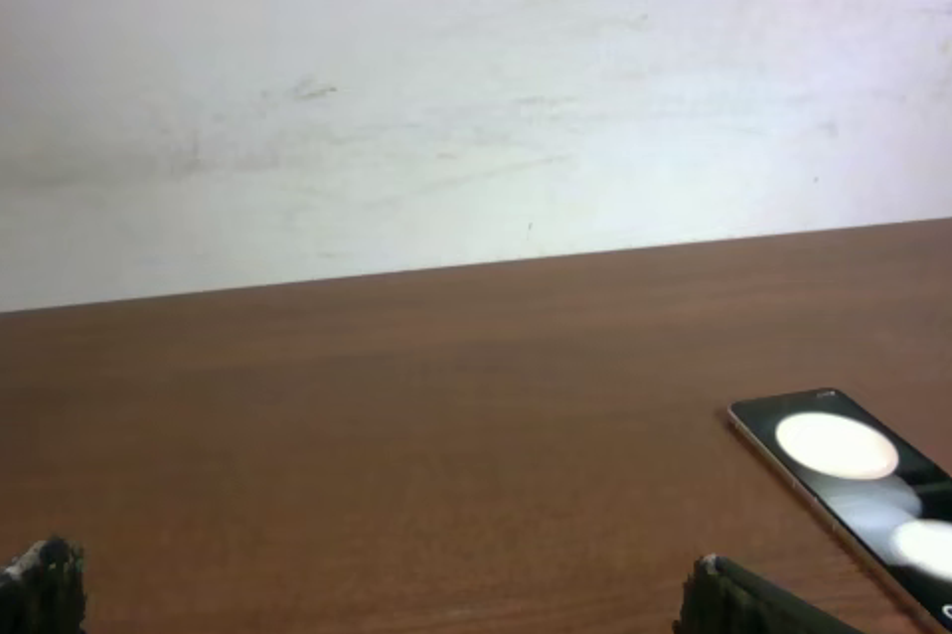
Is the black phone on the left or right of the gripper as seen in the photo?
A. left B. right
B
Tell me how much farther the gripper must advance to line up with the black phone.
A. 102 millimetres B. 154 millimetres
B
